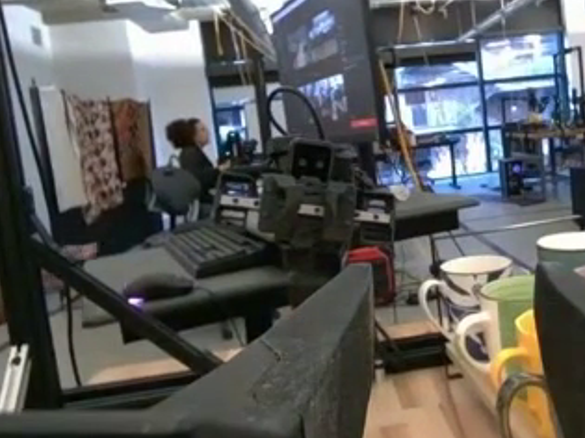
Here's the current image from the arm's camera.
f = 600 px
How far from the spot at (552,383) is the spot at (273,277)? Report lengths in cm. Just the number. 107
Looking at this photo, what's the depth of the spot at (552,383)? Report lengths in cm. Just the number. 9
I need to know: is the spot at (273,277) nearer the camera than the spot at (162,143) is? Yes.
